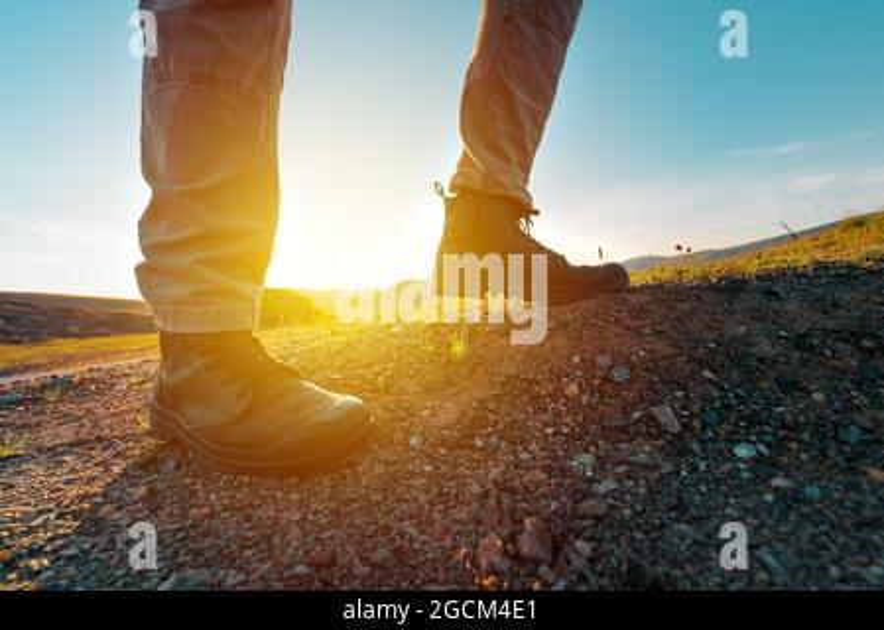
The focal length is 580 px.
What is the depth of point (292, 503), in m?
0.68
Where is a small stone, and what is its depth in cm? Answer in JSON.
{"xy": [189, 581], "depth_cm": 57.8}
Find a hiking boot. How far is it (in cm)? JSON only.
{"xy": [251, 408], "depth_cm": 73.7}
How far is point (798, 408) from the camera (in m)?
0.78
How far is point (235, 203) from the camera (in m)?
0.73
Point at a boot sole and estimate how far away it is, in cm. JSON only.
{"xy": [252, 457], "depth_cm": 71.5}
